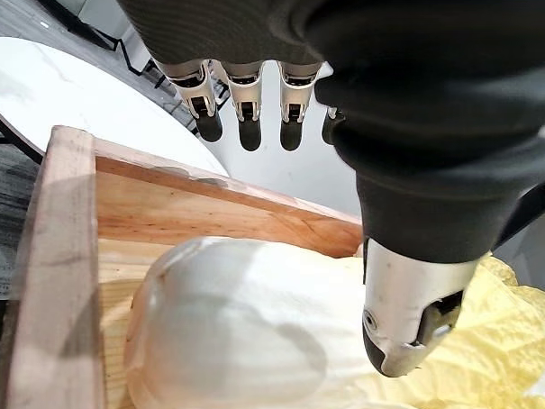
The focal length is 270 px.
Say the depth of point (113, 204). Answer in millimetres. Answer: Depth: 133 mm.
Does point (48, 281) lie farther from the camera than point (186, 246)? True or false? Answer: false
Depth estimate for point (401, 369), please. Answer in millimetres. Answer: That's 80 mm.
Looking at this photo, what's the depth of point (94, 230)? Answer in millimetres. Answer: About 81 mm from the camera.
Please tell me the depth of point (298, 362) as seen from the camera. Answer in millimetres. Answer: Roughly 83 mm.
From where this photo was taken, how far away is point (388, 311)? Answer in millimetres. Answer: 73 mm.
